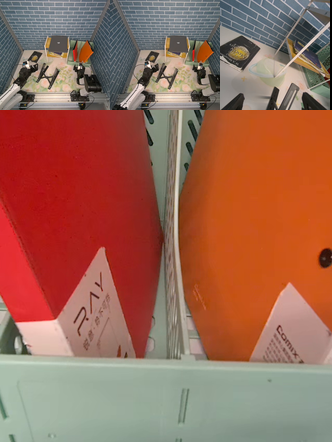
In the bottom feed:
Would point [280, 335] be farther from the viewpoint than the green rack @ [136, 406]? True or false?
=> true
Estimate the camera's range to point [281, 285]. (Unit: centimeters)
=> About 18.5 cm.
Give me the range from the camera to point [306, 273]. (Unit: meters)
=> 0.168 m or so.
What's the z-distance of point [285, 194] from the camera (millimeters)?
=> 189 mm or so.
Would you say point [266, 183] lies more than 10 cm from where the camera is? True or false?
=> true
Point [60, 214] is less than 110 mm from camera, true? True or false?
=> false
